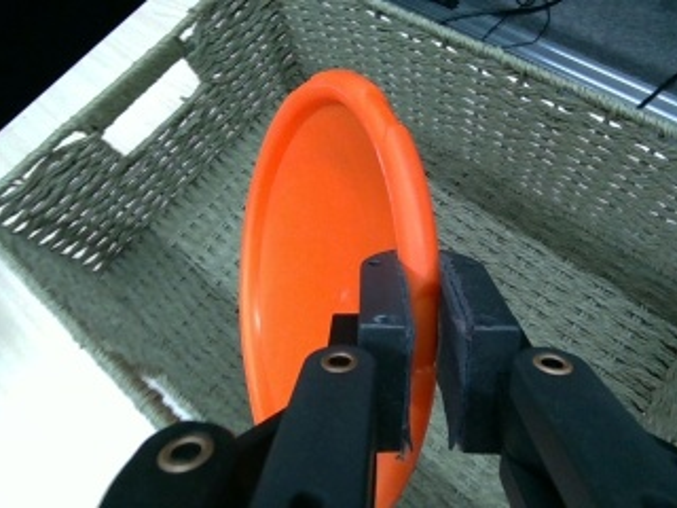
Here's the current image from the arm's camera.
Question: What distance separates the surface at (x=28, y=409) from the surface at (x=163, y=125)?
[a] 14.9 cm
[b] 24.1 cm
[c] 39.2 cm
[d] 9.2 cm
Answer: b

Question: What's the camera depth reading for the surface at (x=671, y=233)?
[a] 18.0 cm
[b] 25.9 cm
Answer: b

Question: the surface at (x=462, y=398) further from lens than the surface at (x=24, y=261)
[a] Yes
[b] No
Answer: b

Question: Is the surface at (x=28, y=409) nearer to the camera than the surface at (x=214, y=468), or the other way round?
[a] the surface at (x=28, y=409)
[b] the surface at (x=214, y=468)
Answer: b

Question: For this image, determine the depth of the surface at (x=163, y=125).
[a] 35.4 cm
[b] 19.1 cm
Answer: a

